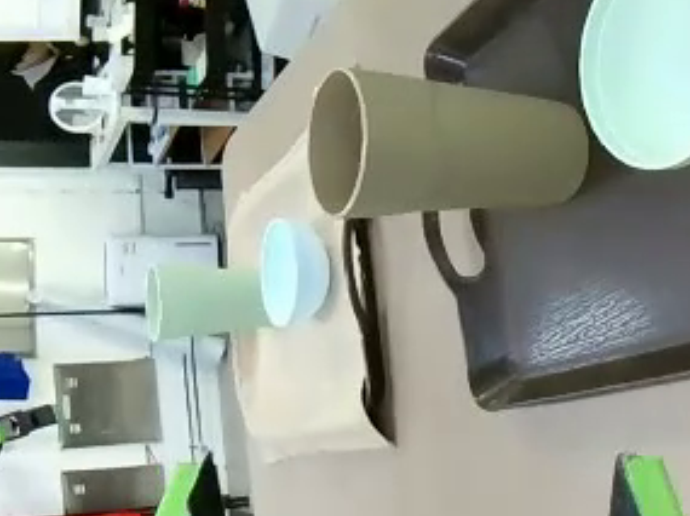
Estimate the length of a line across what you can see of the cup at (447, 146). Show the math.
Real size: about 7.3 cm
Edge pixels: (447, 86), (447, 209)
Size in pixels = 209 - 86 = 123 px
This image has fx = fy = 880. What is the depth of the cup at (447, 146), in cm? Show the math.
Distance = focal length * real size / size in pixels = 880 * 7.3 / 123 = 52.2 cm
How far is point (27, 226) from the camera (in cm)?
392.9
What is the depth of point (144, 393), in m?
3.907
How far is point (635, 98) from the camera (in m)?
0.464
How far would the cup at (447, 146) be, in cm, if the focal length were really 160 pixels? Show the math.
Distance = focal length * real size / size in pixels = 160 * 7.3 / 123 = 9.5 cm
